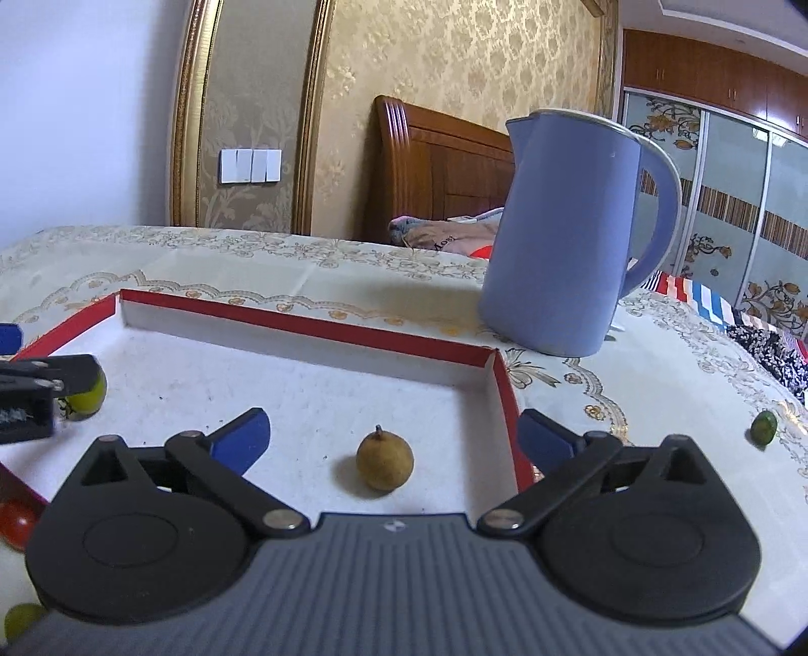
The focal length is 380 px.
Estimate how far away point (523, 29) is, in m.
1.411
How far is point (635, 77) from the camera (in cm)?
240.1
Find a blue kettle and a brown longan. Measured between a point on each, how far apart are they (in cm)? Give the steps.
Blue kettle: pixel (571, 227), depth ≈ 31.1 cm
Brown longan: pixel (385, 458), depth ≈ 17.2 cm
Difference in the image plane ≈ 22.5 cm
Depth difference = 31.1 − 17.2 = 13.9 cm
Distance = √(difference in the image plane² + depth difference²) = √(22.5² + 13.9²) = 26.4 cm
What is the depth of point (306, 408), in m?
0.228
